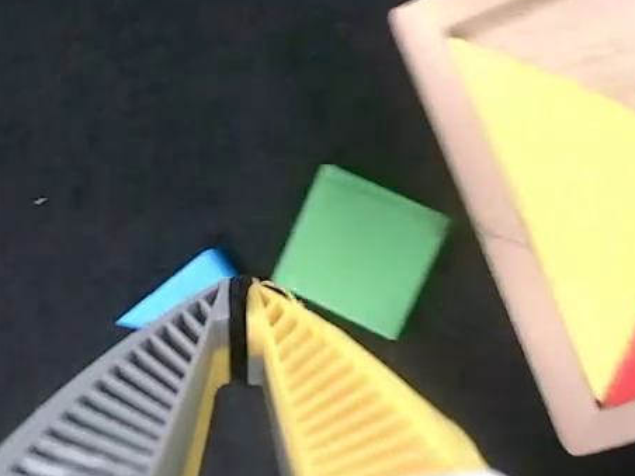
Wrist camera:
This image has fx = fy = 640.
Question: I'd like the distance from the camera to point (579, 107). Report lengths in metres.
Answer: around 0.164 m

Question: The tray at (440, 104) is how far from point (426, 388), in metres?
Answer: around 0.074 m

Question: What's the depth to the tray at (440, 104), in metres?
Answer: around 0.165 m

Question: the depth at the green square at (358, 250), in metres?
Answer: around 0.166 m

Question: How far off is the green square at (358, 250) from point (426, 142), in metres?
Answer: around 0.034 m

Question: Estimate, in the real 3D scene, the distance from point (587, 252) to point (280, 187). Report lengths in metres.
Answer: around 0.080 m

